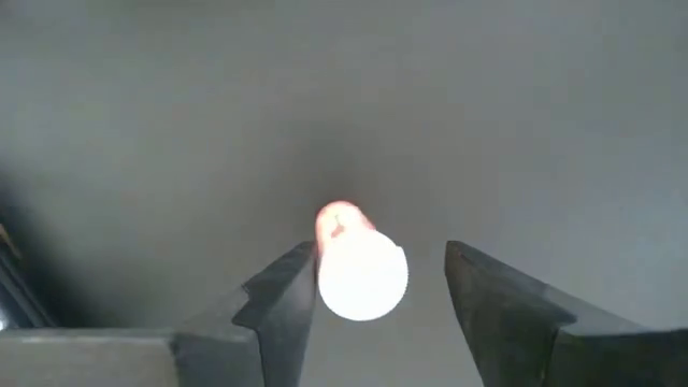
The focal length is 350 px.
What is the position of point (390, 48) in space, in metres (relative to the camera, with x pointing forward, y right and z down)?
(0.156, 0.020, -0.066)

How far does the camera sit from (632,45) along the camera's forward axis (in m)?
0.168

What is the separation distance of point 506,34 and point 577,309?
141mm

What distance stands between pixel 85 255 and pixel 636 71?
10.91 inches

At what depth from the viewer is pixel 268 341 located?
64 millimetres

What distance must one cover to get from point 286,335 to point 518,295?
1.89 inches

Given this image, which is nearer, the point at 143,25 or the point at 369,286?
the point at 369,286

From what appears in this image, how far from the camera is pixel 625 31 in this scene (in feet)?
0.545

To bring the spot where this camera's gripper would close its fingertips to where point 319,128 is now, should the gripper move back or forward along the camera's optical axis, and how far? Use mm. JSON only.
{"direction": "forward", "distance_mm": 49}

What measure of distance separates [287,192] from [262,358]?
106 mm

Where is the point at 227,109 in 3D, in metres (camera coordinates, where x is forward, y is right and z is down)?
(0.152, -0.052, -0.039)

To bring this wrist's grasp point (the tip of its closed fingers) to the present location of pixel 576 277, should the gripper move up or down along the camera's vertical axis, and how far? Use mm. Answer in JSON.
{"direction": "down", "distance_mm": 25}

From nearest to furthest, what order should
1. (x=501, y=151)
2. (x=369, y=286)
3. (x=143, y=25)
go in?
1. (x=369, y=286)
2. (x=143, y=25)
3. (x=501, y=151)

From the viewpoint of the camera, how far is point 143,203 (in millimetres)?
155

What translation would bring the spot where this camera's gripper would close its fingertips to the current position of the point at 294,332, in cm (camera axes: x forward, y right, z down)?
(-3.0, -2.2, 1.2)

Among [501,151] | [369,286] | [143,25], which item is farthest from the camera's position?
[501,151]

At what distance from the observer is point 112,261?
15.8 cm

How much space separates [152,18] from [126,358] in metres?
0.152

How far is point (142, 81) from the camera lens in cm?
14.7

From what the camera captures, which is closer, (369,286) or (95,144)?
(369,286)

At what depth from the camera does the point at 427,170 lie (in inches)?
6.59

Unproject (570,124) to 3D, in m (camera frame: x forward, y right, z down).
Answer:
(0.172, 0.111, -0.036)

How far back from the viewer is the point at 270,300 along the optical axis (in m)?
0.067

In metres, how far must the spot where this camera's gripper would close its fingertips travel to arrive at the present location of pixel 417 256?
0.071

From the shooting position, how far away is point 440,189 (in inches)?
6.69

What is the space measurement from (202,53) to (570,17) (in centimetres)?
16.9
